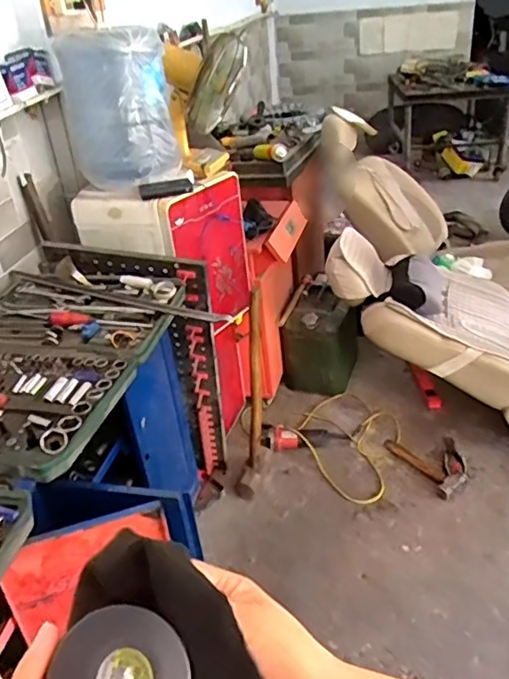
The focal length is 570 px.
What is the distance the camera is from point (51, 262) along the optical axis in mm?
1514

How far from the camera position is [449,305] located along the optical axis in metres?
1.963

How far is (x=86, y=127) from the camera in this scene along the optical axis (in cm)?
159.8

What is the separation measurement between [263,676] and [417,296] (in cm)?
166.0

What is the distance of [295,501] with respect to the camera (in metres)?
1.806

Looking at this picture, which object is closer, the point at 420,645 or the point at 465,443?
the point at 420,645

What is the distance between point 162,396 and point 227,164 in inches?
43.55

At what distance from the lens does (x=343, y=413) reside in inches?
83.46

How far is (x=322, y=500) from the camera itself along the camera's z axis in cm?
180.1

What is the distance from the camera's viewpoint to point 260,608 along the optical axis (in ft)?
1.069

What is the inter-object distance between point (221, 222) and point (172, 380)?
51.0 cm

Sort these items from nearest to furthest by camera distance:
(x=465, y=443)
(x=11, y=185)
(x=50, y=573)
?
(x=50, y=573) → (x=11, y=185) → (x=465, y=443)

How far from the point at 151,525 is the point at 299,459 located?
3.371 feet

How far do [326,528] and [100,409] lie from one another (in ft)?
3.106

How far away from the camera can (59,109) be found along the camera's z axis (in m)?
1.678

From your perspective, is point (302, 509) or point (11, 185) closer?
point (11, 185)

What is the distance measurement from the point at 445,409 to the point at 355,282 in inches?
23.16

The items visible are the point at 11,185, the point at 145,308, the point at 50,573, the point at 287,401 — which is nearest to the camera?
the point at 50,573

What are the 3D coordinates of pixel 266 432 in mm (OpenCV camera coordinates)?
(45, 325, 2015)

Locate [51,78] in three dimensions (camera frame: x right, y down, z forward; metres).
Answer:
(-0.585, -0.751, 1.624)

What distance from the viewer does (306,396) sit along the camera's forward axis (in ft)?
7.427

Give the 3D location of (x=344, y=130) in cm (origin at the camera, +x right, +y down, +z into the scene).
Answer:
(41.6, -97.1, 258.1)

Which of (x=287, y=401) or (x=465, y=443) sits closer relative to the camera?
(x=465, y=443)
